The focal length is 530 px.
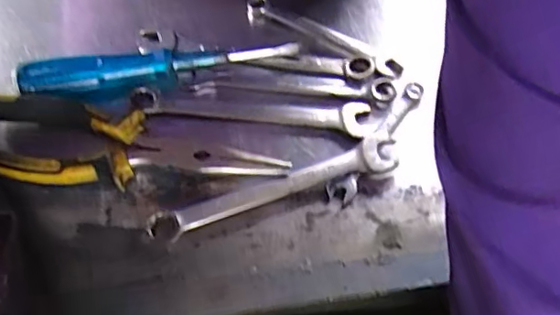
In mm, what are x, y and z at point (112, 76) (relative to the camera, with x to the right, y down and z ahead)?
(-114, -55, 361)

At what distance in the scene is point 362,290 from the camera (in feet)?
1.050

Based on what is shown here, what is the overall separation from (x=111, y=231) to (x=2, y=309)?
86mm

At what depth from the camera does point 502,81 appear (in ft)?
0.607

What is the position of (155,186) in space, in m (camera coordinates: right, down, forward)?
(-0.082, 0.019, 0.350)

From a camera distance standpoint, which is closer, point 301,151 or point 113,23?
point 301,151

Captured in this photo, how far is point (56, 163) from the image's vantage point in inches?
13.00

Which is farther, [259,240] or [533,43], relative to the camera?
[259,240]

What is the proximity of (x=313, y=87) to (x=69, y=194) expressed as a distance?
18.2 cm

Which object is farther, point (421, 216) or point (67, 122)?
point (67, 122)

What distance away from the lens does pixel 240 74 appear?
1.278 feet

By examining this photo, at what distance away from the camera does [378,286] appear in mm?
322

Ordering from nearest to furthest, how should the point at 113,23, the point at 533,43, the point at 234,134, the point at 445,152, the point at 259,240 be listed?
the point at 533,43 → the point at 445,152 → the point at 259,240 → the point at 234,134 → the point at 113,23

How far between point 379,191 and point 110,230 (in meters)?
0.175

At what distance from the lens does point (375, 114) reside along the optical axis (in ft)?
1.249

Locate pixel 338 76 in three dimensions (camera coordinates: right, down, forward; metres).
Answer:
(0.042, -0.059, 0.388)

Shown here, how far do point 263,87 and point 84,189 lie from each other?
0.142 m

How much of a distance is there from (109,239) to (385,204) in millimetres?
178

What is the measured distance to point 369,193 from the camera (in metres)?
0.354

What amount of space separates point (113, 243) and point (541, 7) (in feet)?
0.873

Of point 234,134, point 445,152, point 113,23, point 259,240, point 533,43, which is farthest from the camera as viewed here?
point 113,23

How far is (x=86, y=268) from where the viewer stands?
1.061 ft

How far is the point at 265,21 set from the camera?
423mm
